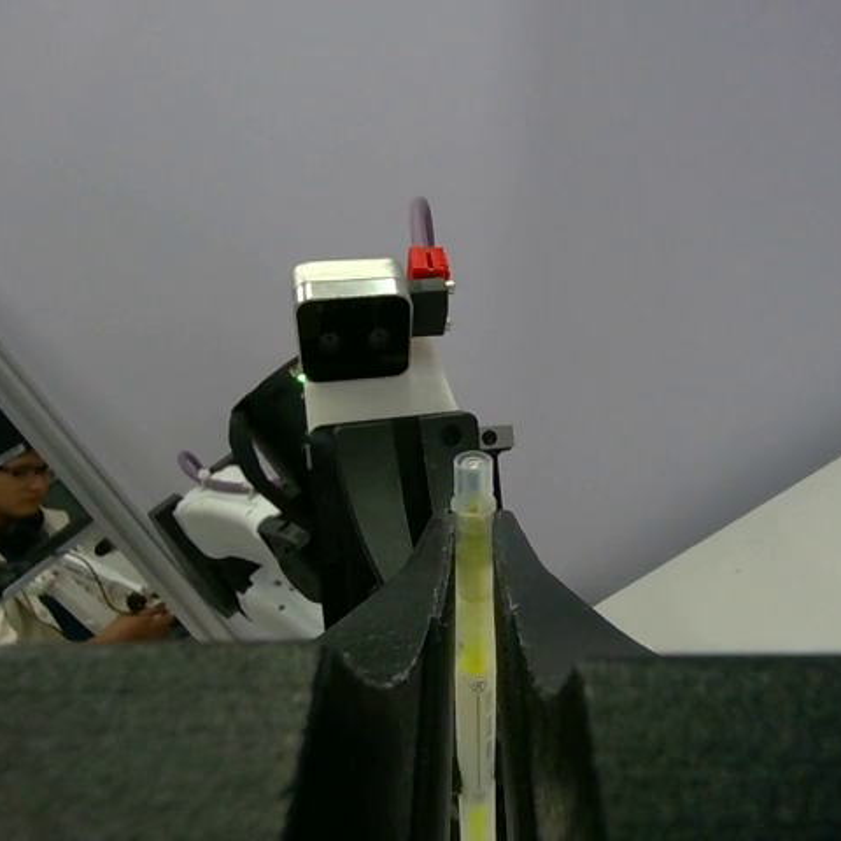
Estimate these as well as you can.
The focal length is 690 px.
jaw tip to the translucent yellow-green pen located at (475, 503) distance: 1.1 centimeters.
